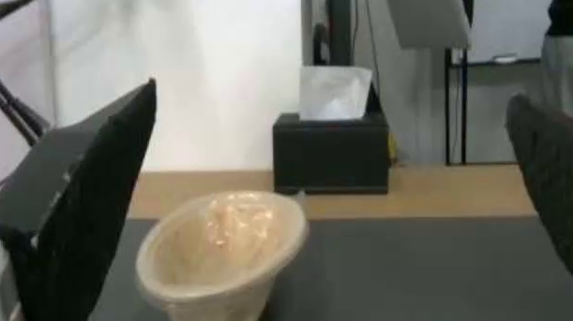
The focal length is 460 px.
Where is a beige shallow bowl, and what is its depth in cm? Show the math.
Position in the image: (209, 264)
Endpoints: (154, 227), (270, 292)
Size in pixels = √((270 − 154)² + (292 − 227)²) = 133 px
Actual size ≈ 12.9 cm
Depth = focal length × actual size / size in pixels = 460 × 12.9 / 133 = 44.6 cm
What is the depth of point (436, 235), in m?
0.615
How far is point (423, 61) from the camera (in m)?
2.949
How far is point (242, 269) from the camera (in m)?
0.492
